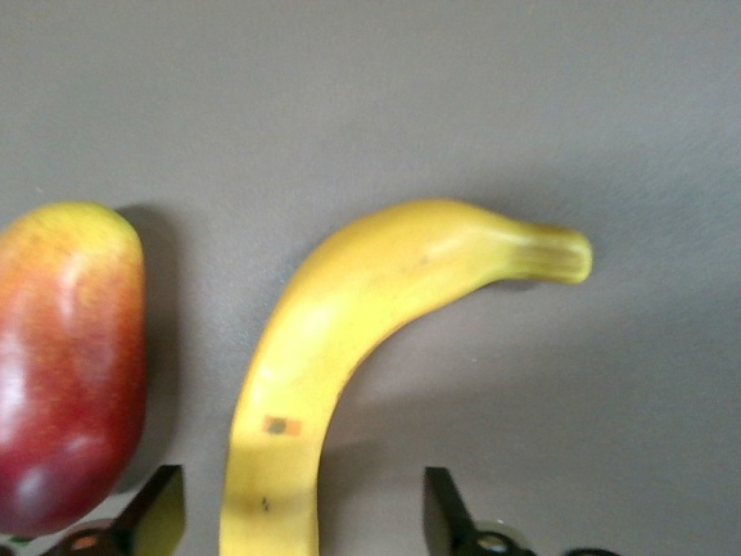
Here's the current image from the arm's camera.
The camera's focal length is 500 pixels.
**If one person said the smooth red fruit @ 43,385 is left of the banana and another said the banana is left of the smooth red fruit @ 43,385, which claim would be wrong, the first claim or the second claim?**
the second claim

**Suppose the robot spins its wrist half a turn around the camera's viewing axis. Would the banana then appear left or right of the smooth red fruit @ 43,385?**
left

